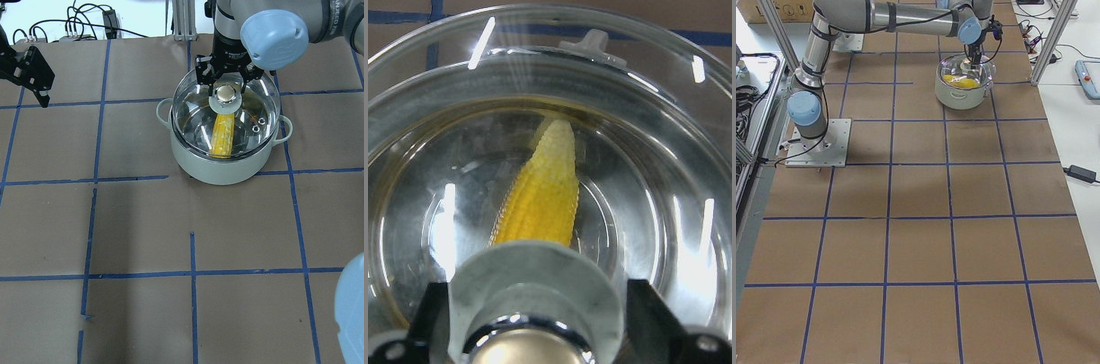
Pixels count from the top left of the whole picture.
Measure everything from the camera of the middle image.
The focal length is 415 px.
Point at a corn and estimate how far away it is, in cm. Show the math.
Position in the image: (539, 194)
Edges: (515, 180), (579, 192)
Size in pixels = √((579 - 515)² + (192 - 180)²) = 65 px
Actual size ≈ 3.9 cm
Distance from the camera = focal length · actual size / size in pixels = 415 · 3.9 / 65 = 24.9 cm
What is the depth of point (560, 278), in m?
0.157
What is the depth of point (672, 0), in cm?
30.4
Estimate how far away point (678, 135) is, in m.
0.192
